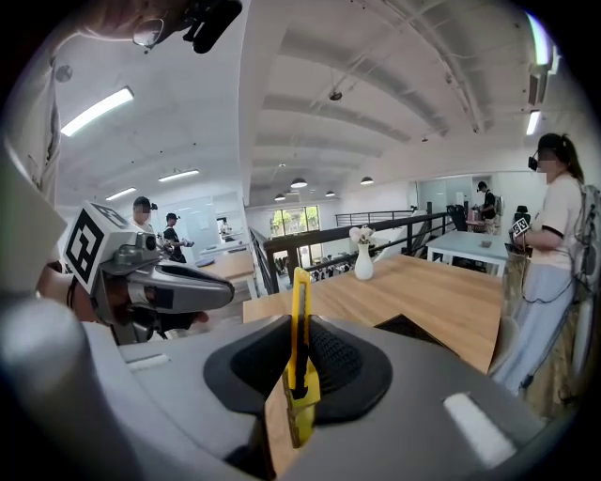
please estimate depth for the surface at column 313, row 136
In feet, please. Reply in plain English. Approximately 12.6 feet.
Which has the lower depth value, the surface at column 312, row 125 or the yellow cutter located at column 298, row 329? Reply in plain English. The yellow cutter located at column 298, row 329 sits closer.
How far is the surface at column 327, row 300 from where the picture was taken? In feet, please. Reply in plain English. Close to 2.0 feet.
